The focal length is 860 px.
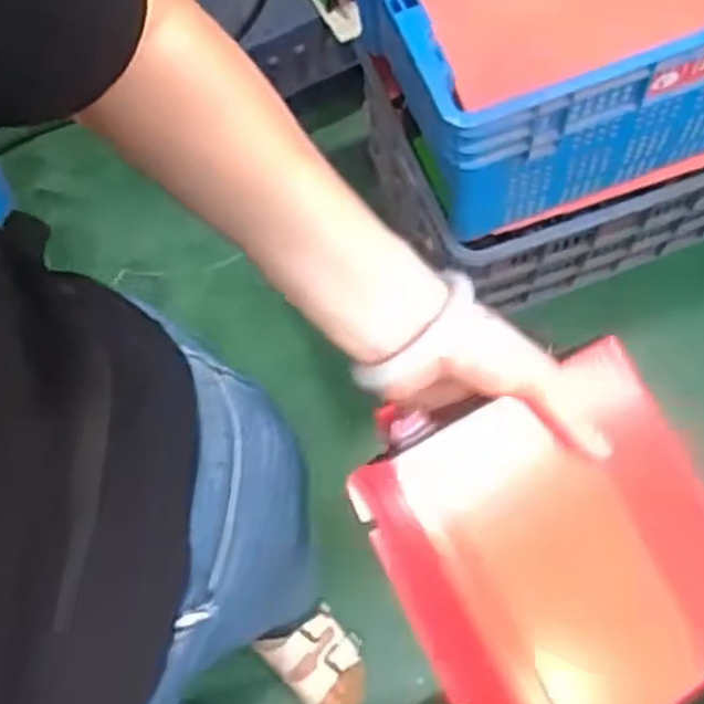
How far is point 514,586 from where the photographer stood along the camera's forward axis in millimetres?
462

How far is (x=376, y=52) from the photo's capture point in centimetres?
115.4

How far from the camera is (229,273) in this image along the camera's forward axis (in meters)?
1.357

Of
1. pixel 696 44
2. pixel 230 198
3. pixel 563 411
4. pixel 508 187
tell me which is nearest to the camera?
pixel 230 198

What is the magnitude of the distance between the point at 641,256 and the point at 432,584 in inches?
37.02

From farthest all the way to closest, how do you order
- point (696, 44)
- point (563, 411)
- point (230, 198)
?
point (696, 44) > point (563, 411) > point (230, 198)

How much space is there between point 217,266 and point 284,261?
39.13 inches

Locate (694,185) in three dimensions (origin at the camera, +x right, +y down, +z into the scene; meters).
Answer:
(0.450, -0.219, 1.099)

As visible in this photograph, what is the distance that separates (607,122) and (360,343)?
58.4cm

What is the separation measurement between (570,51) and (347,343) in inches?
31.55

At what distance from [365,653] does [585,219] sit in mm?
664

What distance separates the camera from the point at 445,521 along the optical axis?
0.473m

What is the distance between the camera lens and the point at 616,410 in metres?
0.454

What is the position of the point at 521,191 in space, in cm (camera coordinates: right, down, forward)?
(19.8, -18.7, 98.8)

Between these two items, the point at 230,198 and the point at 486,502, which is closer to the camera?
the point at 230,198

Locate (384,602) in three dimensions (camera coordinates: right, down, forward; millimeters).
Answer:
(46, 339, 1237)

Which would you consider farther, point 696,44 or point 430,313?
point 696,44

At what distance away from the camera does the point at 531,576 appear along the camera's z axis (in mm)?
461

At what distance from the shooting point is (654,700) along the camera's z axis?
1.416 ft

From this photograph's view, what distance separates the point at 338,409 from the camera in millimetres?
1265

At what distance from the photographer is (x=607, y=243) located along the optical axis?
1.195 metres

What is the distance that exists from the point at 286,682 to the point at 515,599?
2.602 feet
